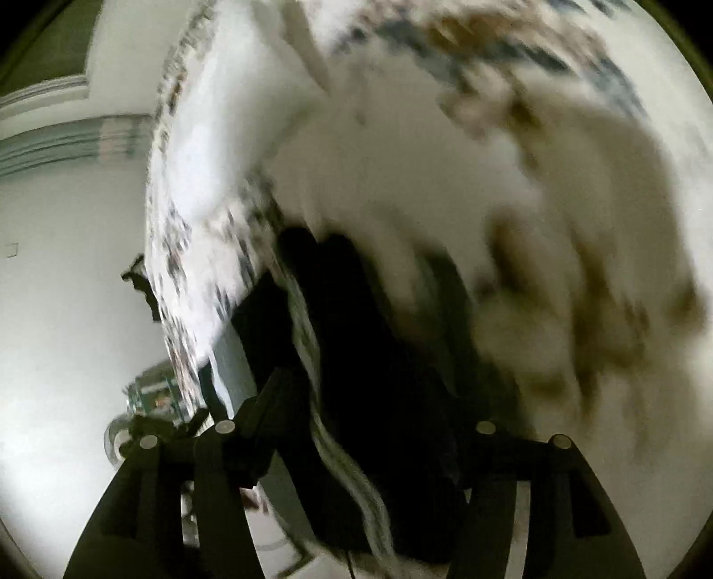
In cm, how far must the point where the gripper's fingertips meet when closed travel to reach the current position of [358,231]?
8.8

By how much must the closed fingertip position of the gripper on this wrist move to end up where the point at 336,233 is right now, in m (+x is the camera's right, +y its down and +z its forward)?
(-0.012, -0.081, 0.049)

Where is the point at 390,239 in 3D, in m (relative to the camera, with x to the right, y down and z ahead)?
(0.022, -0.035, 0.153)

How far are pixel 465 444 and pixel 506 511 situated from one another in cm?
2.5

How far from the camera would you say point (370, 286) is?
0.17 m

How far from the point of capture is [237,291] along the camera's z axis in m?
0.29

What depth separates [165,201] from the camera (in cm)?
49.7

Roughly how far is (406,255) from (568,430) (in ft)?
0.45

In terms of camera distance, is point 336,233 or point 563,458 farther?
point 336,233

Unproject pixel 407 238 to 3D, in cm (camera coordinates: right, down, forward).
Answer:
(3.0, -3.4, 14.7)

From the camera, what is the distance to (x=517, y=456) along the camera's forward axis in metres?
0.06

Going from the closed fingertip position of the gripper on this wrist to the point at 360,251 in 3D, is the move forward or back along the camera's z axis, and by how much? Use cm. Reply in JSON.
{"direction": "forward", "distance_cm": 3.9}

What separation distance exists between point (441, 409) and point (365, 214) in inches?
4.76

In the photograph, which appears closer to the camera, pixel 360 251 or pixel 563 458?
pixel 563 458

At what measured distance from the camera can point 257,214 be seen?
0.768 ft

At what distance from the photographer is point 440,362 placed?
0.15 meters

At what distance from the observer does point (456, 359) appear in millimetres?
139

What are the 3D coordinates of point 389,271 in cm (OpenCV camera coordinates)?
(2.1, -1.7, 15.8)

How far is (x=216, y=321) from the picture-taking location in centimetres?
34.9

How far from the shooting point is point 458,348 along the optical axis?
0.451ft

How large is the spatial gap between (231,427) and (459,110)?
171mm

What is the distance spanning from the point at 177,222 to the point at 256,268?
328 millimetres

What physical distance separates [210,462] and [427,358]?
0.408ft
